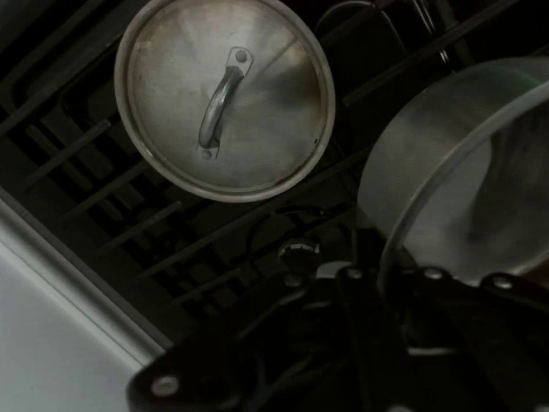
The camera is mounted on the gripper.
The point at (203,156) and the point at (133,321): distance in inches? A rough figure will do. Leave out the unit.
11
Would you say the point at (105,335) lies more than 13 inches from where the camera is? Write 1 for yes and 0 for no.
1
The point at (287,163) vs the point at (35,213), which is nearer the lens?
point at (287,163)
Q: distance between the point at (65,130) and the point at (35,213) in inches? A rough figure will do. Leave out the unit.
4
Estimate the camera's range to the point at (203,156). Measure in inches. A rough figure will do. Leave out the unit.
15
